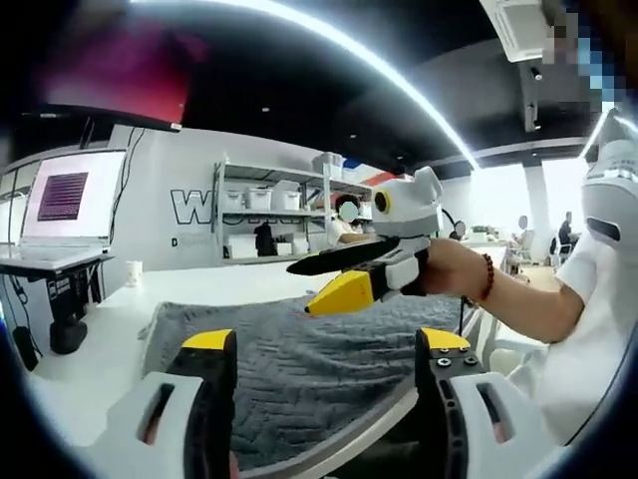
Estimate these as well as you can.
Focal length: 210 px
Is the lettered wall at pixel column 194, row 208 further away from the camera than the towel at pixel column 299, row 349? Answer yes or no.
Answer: Yes.
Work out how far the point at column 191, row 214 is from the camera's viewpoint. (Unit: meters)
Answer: 2.411 m.
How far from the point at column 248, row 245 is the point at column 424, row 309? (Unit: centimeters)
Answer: 251.4 cm.
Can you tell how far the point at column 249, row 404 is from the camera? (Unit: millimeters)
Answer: 122 mm.
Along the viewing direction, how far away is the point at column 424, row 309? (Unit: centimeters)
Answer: 31.6 cm.
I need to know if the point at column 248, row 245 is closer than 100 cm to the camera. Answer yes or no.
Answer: No.
